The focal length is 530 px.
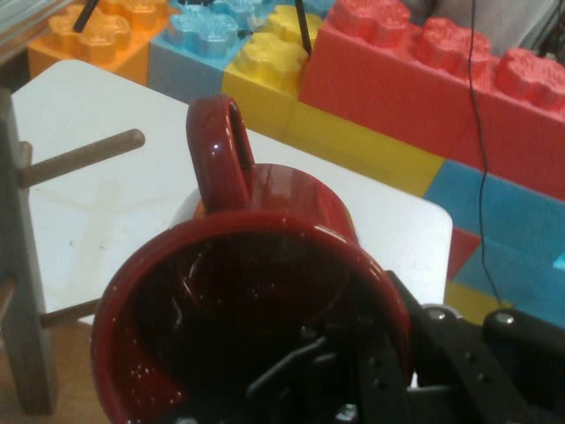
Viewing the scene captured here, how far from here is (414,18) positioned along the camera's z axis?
112.0 centimetres

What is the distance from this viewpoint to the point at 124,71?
988mm

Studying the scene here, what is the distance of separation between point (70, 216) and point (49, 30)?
53.0 centimetres

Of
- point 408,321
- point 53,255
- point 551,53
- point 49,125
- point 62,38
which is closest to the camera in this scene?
point 408,321

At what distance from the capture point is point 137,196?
62.7 cm

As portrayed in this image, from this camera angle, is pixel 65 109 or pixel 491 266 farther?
pixel 491 266

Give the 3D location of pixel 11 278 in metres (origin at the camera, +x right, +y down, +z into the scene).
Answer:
(-0.146, 0.036, 0.290)

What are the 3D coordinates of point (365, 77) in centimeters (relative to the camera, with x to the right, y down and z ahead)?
(14.6, -24.0, 95.8)

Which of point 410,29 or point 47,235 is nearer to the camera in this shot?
point 47,235

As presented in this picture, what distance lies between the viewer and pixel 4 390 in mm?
431

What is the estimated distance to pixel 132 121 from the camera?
71.3 centimetres

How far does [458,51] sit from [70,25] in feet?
2.223

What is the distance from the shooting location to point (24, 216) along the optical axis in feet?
0.857

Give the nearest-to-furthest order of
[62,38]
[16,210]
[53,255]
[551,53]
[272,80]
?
[16,210], [53,255], [62,38], [272,80], [551,53]

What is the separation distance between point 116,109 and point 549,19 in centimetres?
92.4

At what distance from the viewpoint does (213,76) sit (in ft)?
3.455

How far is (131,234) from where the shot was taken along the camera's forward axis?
1.928 feet

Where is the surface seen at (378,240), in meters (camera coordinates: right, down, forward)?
(0.119, 0.037, 0.669)

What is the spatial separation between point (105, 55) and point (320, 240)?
919mm

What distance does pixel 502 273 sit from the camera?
1138mm

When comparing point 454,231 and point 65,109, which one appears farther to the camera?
point 454,231

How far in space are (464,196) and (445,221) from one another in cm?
37.4

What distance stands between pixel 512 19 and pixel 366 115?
366mm
